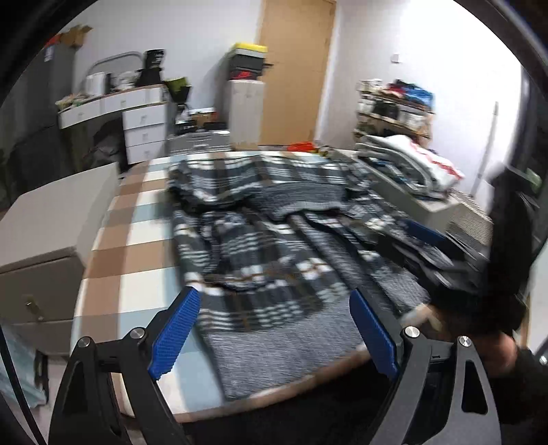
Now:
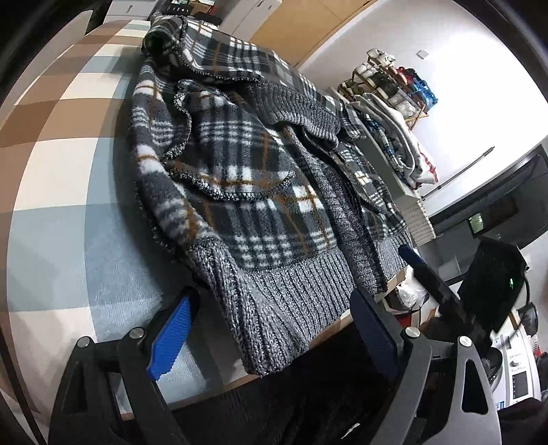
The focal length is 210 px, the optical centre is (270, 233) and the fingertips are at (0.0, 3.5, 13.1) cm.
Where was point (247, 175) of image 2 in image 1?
[256, 270]
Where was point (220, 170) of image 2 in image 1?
[238, 272]
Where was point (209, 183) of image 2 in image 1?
[233, 282]
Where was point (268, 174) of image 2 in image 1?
[272, 263]
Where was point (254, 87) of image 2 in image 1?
[255, 198]
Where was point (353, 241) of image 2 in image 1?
[361, 286]
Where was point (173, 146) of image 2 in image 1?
[206, 266]
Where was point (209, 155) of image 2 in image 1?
[230, 265]
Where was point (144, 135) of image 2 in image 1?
[188, 264]
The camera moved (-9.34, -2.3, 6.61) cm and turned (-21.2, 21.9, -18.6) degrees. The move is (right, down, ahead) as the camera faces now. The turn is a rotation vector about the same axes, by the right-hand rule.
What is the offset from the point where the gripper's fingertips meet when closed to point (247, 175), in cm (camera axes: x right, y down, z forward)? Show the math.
Same point in image 1: (256, 270)
Lens distortion: small
Without the rotation = (256, 270) rotated by (21.2, -21.9, 18.6) degrees = (169, 170)
Parallax in x = 169 - 247 = -78 px
Pixels from centre = 169 - 270 = -101 px
Depth = (focal length · move right - pixels from centre · move ahead) / parallax = (210 · (-9.34) - (-101) · 6.61) / (-78) = (-1961.4 - (-667.61)) / (-78) = -1293.79 / (-78) = 16.6 cm
Right of the camera ≈ -1.9 cm
Down from the camera ≈ -4.7 cm
From the fingertips = (right, down, depth) - fingertips = (-1.9, -4.7, 16.6) - (0.0, 3.5, 13.1) = (-1.9, -8.2, 3.5) cm
Between the fingers? no
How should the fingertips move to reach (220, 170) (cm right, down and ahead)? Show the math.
Same point in image 1: (238, 272)
Lens distortion: small
Without the rotation = (238, 272) rotated by (21.2, -21.9, 18.6) degrees = (146, 164)
Parallax in x = 146 - 220 = -74 px
Pixels from centre = 146 - 270 = -124 px
Depth = (focal length · move right - pixels from centre · move ahead) / parallax = (210 · (-9.34) - (-124) · 6.61) / (-74) = (-1961.4 - (-819.64)) / (-74) = -1141.76 / (-74) = 15.4 cm
Right of the camera ≈ -3.9 cm
Down from the camera ≈ -4.8 cm
From the fingertips = (right, down, depth) - fingertips = (-3.9, -4.8, 15.4) - (0.0, 3.5, 13.1) = (-3.9, -8.3, 2.3) cm
Between the fingers? no
